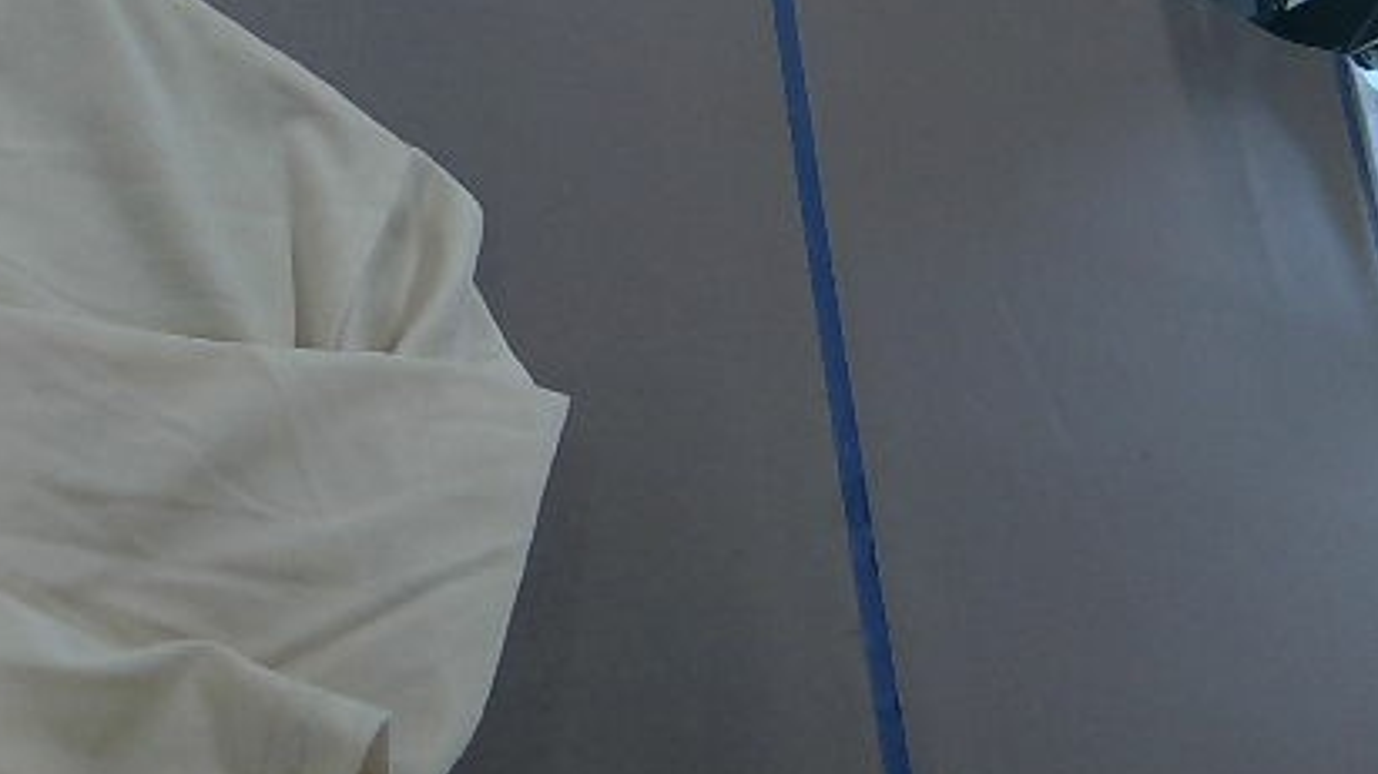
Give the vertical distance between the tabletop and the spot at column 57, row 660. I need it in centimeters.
Roughly 1.7cm.
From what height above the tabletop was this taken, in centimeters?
Roughly 27.5cm.
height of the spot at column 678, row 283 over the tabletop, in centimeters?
Roughly 0.0cm.
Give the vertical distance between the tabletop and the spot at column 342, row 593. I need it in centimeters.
Roughly 1.6cm.
